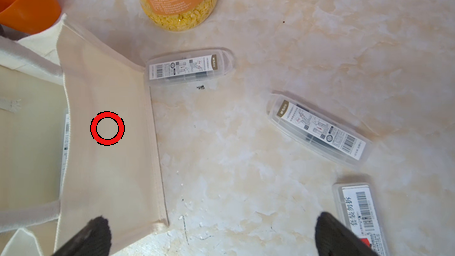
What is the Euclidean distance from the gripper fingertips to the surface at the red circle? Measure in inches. about 7.7 inches
